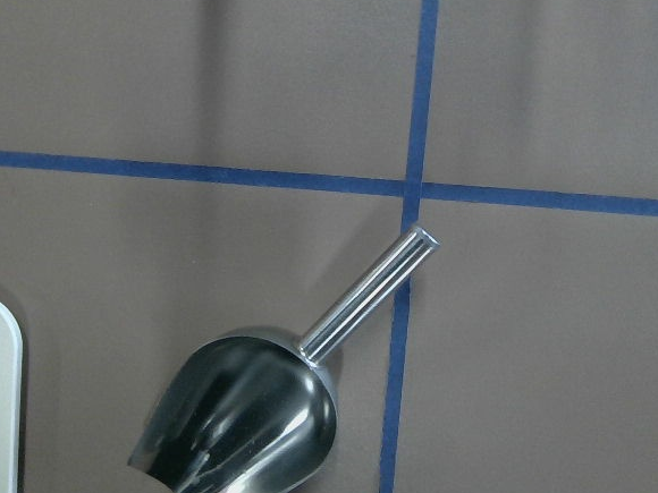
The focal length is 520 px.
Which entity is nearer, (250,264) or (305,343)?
(305,343)

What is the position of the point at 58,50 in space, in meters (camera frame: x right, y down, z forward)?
(-0.168, -0.122, 0.321)

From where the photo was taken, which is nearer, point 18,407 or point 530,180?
point 530,180

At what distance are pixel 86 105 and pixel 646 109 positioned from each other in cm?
33.8

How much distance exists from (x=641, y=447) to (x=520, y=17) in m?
0.272

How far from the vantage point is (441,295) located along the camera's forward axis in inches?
12.74

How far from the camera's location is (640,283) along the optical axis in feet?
1.039

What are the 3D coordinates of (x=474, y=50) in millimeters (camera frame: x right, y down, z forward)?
(86, -116, 308)

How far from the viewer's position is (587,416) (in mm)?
326

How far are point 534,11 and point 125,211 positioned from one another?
0.904ft

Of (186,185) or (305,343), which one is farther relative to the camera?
(186,185)

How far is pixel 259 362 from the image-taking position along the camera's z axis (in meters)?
0.295

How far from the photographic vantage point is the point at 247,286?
0.330m

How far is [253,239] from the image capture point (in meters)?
0.326

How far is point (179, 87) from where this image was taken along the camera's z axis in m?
0.320

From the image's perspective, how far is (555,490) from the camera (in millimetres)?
332

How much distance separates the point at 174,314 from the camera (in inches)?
13.15

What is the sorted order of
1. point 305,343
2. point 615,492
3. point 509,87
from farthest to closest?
point 615,492 → point 509,87 → point 305,343

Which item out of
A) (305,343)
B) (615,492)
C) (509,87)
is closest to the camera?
(305,343)

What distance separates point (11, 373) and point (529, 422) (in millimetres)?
329

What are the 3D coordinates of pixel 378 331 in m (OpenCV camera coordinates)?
(0.031, 0.053, 0.328)

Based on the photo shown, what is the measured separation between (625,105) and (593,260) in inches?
3.65

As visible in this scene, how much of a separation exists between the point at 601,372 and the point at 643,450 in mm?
56
